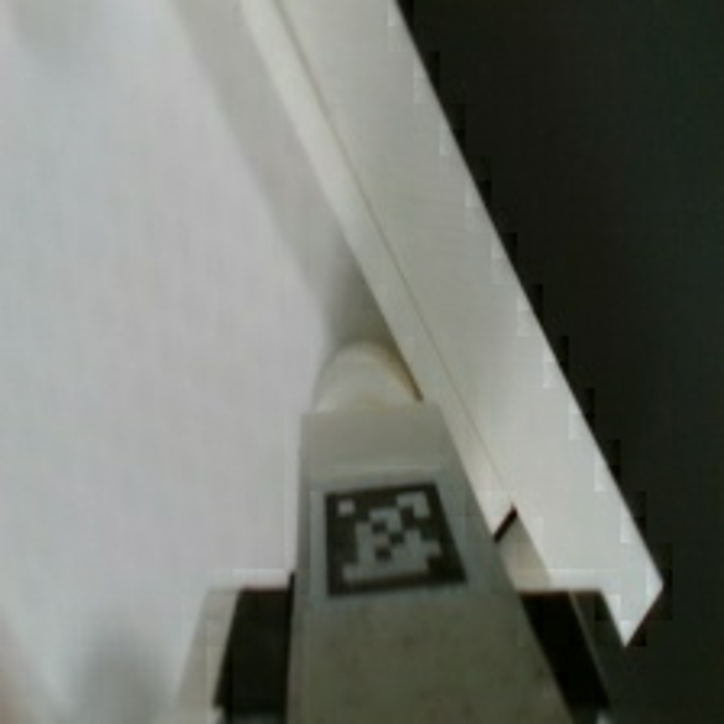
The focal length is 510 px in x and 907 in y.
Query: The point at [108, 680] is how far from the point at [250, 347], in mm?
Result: ~73 millimetres.
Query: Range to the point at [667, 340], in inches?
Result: ~5.9 inches.
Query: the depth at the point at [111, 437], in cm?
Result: ~14.9 centimetres.
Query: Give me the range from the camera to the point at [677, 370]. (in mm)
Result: ~151 millimetres.
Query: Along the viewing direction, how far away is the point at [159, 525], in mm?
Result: ~151 millimetres.
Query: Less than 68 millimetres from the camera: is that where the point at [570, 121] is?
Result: No.
